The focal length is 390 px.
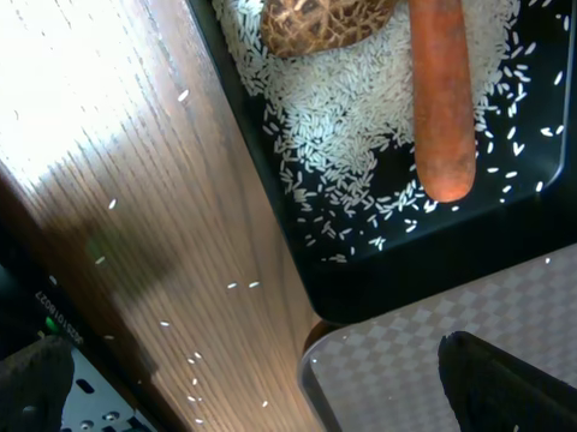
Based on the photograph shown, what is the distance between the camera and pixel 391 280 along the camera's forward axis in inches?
9.79

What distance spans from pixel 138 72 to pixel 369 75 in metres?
0.112

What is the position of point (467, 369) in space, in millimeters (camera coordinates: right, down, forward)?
(38, 33, 86)

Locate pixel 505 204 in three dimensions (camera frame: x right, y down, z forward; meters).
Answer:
(0.138, -0.007, 0.260)

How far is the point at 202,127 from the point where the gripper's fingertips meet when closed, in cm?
13.4

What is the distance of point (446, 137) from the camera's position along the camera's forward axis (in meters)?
0.194

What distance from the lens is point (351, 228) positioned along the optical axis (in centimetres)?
24.6

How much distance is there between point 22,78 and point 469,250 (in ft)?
0.856

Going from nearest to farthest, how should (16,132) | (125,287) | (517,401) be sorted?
1. (517,401)
2. (16,132)
3. (125,287)

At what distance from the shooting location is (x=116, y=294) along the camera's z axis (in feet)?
0.785

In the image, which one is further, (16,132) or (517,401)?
(16,132)

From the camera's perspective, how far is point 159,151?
19.9 cm

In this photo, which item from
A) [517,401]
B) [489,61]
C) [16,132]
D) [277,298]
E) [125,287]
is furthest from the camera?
[277,298]

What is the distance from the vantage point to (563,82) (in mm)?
224

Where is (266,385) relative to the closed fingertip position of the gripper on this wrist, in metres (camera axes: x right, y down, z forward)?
(-0.010, 0.105, 0.221)

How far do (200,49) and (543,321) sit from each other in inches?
13.03

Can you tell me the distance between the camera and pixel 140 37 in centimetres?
17.0

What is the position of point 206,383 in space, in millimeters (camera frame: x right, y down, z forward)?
(-65, 132, 301)

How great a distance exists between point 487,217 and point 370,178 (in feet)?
0.290

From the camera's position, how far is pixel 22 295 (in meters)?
0.193

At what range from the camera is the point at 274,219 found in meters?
0.234

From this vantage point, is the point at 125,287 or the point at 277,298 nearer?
the point at 125,287

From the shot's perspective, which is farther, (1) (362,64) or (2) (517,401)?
(1) (362,64)

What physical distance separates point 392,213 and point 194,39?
15.1cm

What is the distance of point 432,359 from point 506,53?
0.236 metres

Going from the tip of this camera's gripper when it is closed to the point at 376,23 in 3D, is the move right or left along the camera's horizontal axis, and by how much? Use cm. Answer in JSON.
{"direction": "right", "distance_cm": 4.6}

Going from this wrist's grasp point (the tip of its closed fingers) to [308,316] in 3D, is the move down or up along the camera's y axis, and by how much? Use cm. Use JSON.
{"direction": "down", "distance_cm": 3.8}
